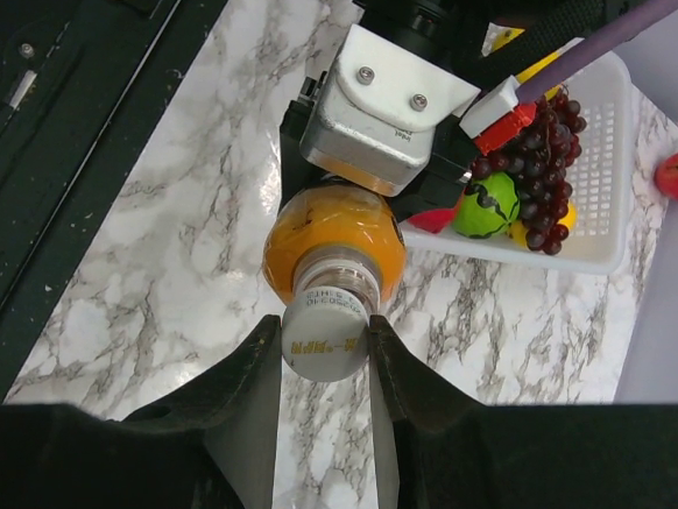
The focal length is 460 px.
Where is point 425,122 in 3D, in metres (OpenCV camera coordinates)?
(0.029, -0.044, 0.154)

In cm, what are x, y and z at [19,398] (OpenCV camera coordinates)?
(-26.6, 12.0, 37.7)

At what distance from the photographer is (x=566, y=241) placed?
22.14 inches

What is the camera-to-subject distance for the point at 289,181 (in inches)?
10.01

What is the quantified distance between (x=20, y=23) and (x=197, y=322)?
0.968 ft

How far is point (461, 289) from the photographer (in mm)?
559

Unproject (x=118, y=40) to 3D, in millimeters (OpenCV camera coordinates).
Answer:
(-202, -196, 423)

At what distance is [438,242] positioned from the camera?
42.2 centimetres

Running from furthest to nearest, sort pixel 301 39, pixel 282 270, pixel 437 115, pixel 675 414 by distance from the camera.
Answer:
pixel 301 39, pixel 282 270, pixel 437 115, pixel 675 414

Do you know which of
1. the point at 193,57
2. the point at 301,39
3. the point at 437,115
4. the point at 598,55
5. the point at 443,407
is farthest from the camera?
the point at 301,39

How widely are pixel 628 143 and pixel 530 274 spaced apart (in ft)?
0.64

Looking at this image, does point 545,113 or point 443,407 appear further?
point 545,113

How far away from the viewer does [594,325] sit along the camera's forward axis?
0.65m

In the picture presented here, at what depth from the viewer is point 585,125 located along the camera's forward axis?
557 mm

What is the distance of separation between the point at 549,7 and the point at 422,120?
81mm

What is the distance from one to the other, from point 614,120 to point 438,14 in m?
0.44

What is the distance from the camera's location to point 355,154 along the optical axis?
15.6cm

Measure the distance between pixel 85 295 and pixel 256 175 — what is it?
19.3 cm

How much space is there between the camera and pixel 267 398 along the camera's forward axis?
9.8 cm

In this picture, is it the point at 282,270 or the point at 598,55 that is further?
the point at 282,270

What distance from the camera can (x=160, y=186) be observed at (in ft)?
1.41

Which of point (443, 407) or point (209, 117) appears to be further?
point (209, 117)

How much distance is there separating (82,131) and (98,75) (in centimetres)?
5.4
